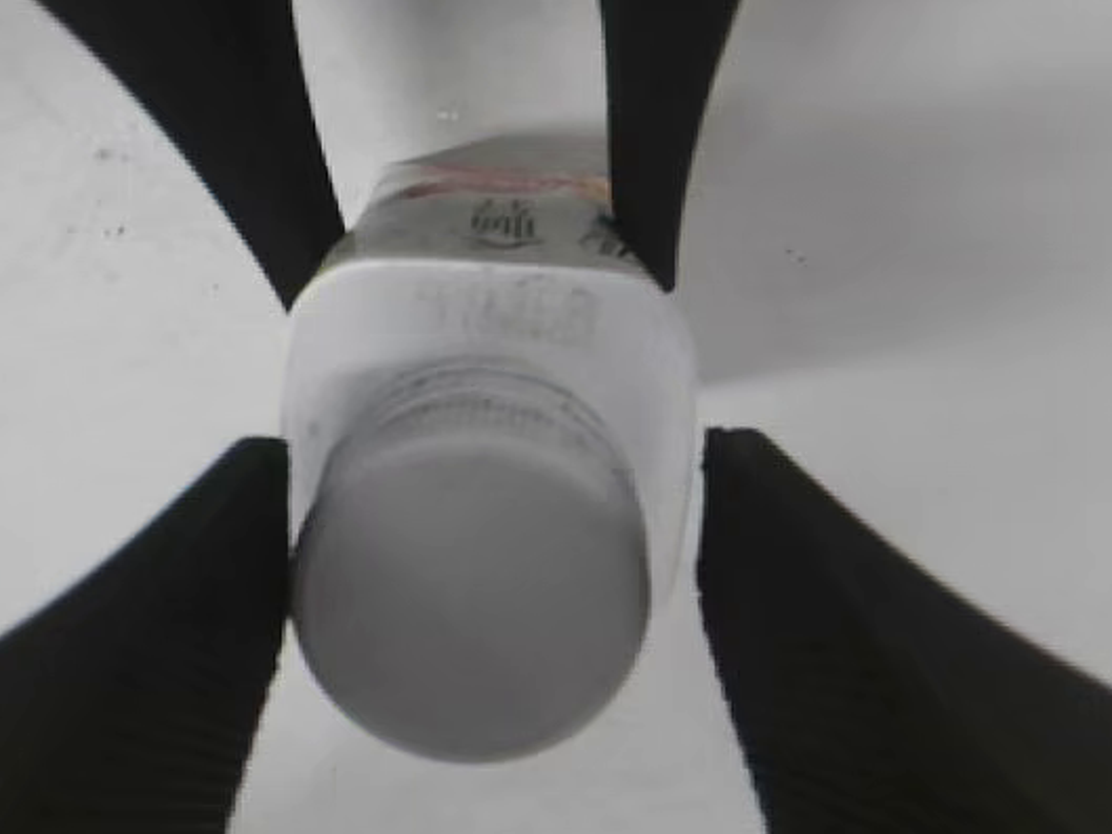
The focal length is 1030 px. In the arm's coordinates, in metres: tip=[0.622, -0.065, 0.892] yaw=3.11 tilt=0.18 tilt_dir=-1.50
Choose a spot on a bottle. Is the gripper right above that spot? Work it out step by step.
Bottle: pixel (488, 423)
Going straight down, the gripper lands at: (499, 512)
Gap right in the picture ≈ -0.001 m
Gap up in the picture ≈ 0.014 m
Picture right, in the arm's axes = (cos(yaw), sin(yaw)) = (cos(3.11), sin(3.11)) = (-1.000, 0.032)
Picture up, in the arm's axes = (-sin(yaw), cos(yaw)) = (-0.032, -1.000)
Move = gap right · picture right + gap up · picture up = -0.001 · (-1.000, 0.032) + 0.014 · (-0.032, -1.000) = (0.001, -0.014) m
New position = tip + move = (0.622, -0.065) + (0.001, -0.014) = (0.623, -0.079) m
Length of the move = √(0.001² + (-0.014)²) = 0.014 m
Lined up (within 0.02 m)? 0.014 < 0.02, so yes
